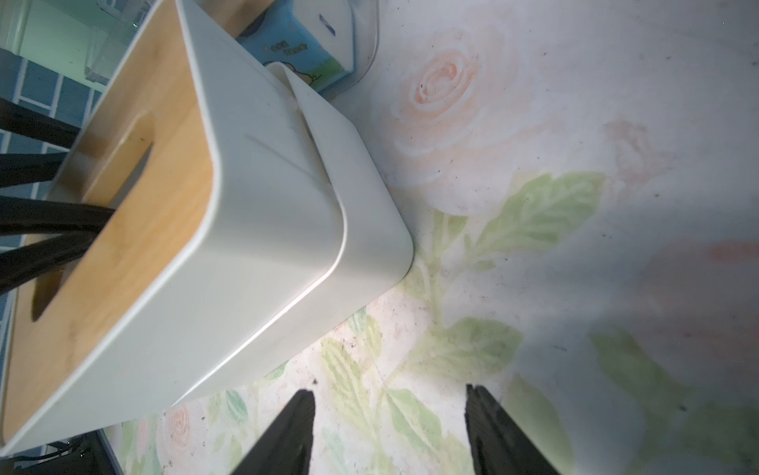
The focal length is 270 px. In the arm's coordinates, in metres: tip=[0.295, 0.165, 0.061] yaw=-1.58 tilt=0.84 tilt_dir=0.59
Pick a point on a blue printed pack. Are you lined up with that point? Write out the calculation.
Blue printed pack: at (304, 53)
Where the gripper would land if lowered straight down: (438, 369)
Offset right in the image ≈ -0.066 m
Offset up in the image ≈ 0.177 m
Image right, in the arm's axes = (cos(yaw), sin(yaw)) = (cos(-1.58), sin(-1.58)) = (-0.009, -1.000)
Image up, in the arm's axes = (-sin(yaw), cos(yaw)) = (1.000, -0.009)
Move = offset right * image right + offset up * image up = -0.066 * (-0.009, -1.000) + 0.177 * (1.000, -0.009) = (0.178, 0.064) m
Goal = tip + move = (0.295, 0.165) + (0.178, 0.064) = (0.473, 0.229) m
Distance to move = sqrt(0.178^2 + 0.064^2) = 0.189 m
Lined up (within 0.02 m)? 0.189 >= 0.02, so no
